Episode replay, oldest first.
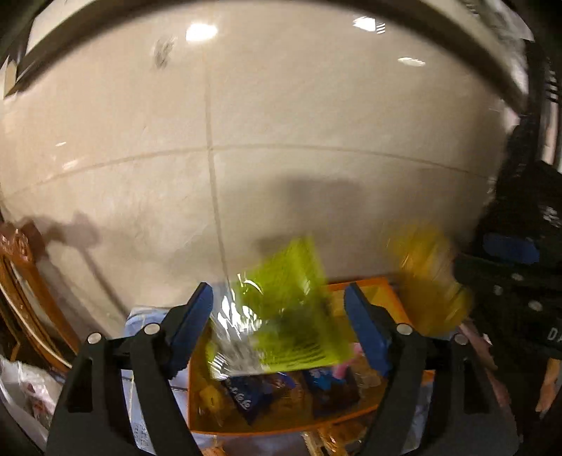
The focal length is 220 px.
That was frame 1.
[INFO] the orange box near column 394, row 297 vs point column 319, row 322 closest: point column 319, row 322
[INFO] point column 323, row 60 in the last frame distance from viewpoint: 7 inches
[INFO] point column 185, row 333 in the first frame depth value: 3 inches
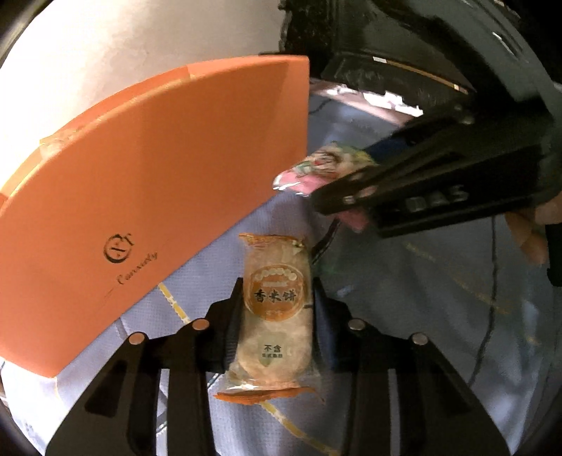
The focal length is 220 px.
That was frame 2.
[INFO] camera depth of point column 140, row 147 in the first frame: 9 inches
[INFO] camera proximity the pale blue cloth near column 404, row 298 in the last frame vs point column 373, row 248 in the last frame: the pale blue cloth near column 404, row 298 in the last frame
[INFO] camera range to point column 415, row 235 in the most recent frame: 8 inches
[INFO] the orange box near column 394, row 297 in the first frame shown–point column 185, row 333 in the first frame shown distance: 14 inches
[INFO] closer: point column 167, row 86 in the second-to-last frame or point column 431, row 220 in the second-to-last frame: point column 167, row 86 in the second-to-last frame
